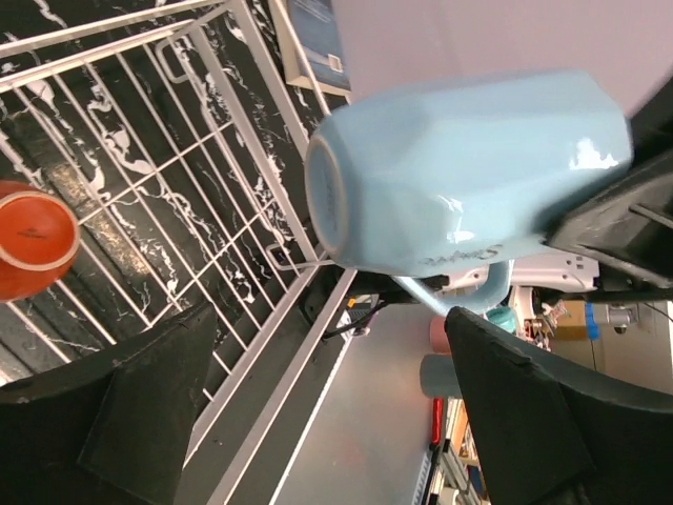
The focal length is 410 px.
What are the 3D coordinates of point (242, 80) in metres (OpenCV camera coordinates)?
(-0.108, -0.199, 0.461)

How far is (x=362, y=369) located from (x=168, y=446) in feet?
1.72

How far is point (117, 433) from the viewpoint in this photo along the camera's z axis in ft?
0.26

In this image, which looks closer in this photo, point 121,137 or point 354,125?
point 354,125

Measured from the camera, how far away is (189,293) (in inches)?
14.78

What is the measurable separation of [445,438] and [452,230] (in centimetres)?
79.1

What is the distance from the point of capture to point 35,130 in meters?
0.28

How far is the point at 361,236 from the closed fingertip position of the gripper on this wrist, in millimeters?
31

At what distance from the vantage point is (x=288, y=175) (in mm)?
513

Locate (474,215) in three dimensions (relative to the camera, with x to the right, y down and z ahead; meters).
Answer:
(0.044, -0.013, 0.133)

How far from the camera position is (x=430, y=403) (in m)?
0.81

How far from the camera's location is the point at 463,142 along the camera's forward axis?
5.13 inches

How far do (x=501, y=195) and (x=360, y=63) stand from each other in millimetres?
638

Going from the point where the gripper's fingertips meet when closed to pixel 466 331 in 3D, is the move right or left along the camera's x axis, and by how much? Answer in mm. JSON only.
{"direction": "right", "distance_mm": 42}

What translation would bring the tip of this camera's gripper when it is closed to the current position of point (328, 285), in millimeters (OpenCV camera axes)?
(-11, 19, 395)

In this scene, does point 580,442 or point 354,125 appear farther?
point 354,125

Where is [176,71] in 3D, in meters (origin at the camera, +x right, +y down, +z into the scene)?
(-0.154, -0.176, 0.386)

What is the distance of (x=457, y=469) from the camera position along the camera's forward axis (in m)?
0.82

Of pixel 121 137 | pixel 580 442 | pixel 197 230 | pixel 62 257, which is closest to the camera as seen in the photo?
pixel 580 442

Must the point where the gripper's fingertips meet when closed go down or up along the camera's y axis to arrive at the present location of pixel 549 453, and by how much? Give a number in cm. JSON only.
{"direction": "down", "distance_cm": 1.9}

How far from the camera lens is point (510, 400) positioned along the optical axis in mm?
95

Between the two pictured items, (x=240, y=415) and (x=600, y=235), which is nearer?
(x=600, y=235)

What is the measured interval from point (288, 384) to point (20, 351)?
180mm

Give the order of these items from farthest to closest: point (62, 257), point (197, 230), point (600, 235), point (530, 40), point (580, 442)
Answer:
1. point (530, 40)
2. point (197, 230)
3. point (62, 257)
4. point (600, 235)
5. point (580, 442)

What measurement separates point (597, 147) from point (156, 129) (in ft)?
1.12

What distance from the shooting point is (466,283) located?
0.48 meters

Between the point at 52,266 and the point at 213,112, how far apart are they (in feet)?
0.90
